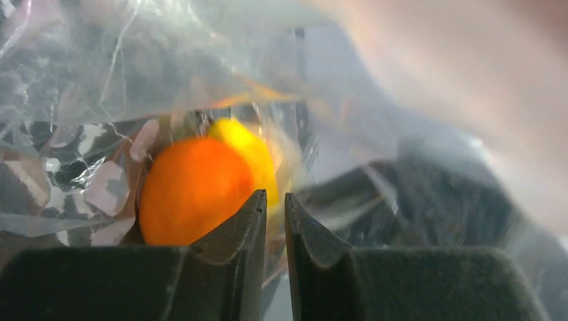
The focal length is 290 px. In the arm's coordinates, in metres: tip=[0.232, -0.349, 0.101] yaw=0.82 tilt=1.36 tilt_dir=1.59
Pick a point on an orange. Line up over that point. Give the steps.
Orange: pixel (197, 187)
Going straight down, the gripper lands at: (176, 190)
Error right in the picture ≈ 0.006 m
Error up in the picture ≈ 0.001 m
Picture right, in the arm's axes = (cos(yaw), sin(yaw)) = (cos(0.82), sin(0.82)) = (0.682, 0.731)
Picture up, in the arm's axes = (-sin(yaw), cos(yaw)) = (-0.731, 0.682)
Move = error right × picture right + error up × picture up = 0.006 × (0.682, 0.731) + 0.001 × (-0.731, 0.682) = (0.003, 0.005) m
Target = tip + move = (0.232, -0.349) + (0.003, 0.005) = (0.235, -0.344) m
Length of the move = √(0.003² + 0.005²) = 0.006 m
Lined up already (within 0.02 m)? 0.006 < 0.02, so yes
